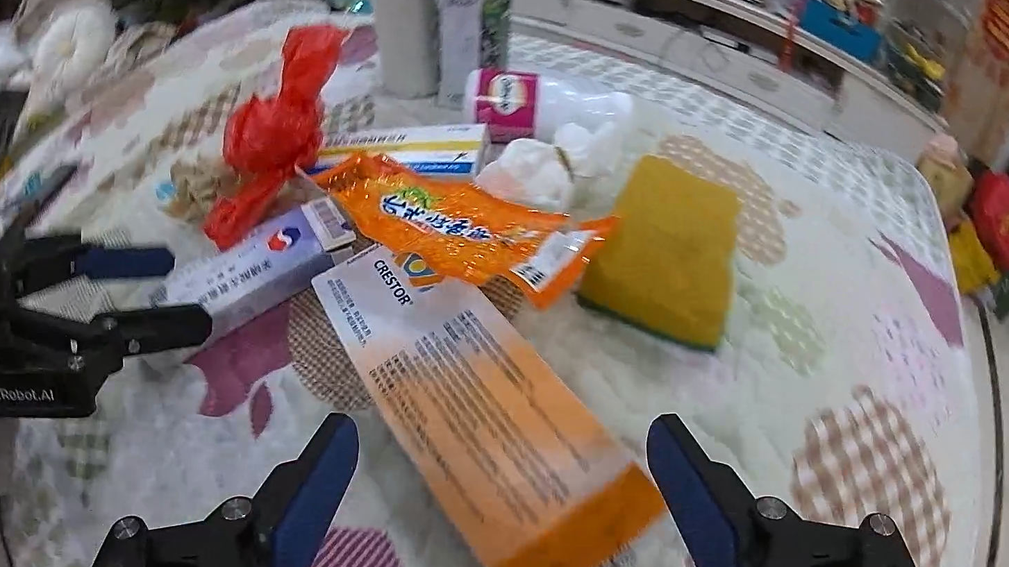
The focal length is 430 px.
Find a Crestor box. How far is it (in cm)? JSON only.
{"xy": [493, 412], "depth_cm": 13.4}
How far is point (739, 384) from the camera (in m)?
0.166
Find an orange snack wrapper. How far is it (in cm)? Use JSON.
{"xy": [451, 225], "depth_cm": 17.0}
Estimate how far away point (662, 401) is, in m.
0.162
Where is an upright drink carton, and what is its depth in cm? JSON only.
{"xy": [462, 23], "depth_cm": 24.6}
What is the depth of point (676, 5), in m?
1.257
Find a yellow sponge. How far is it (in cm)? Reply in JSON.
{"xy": [666, 252], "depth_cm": 16.9}
